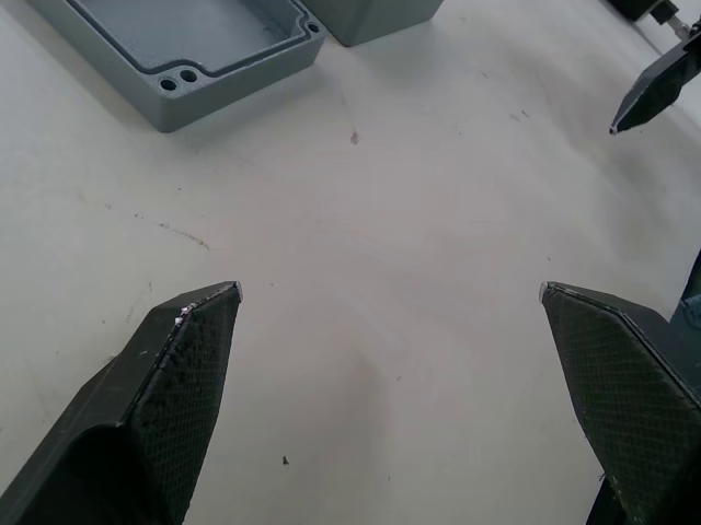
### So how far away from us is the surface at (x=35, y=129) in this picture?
127 mm.

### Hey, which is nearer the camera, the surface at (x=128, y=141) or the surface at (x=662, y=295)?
The surface at (x=128, y=141).

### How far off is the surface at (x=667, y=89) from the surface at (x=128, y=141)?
265 mm.

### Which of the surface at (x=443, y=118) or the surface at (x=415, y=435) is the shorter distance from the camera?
The surface at (x=415, y=435).

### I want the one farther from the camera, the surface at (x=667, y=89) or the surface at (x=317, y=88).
The surface at (x=667, y=89).

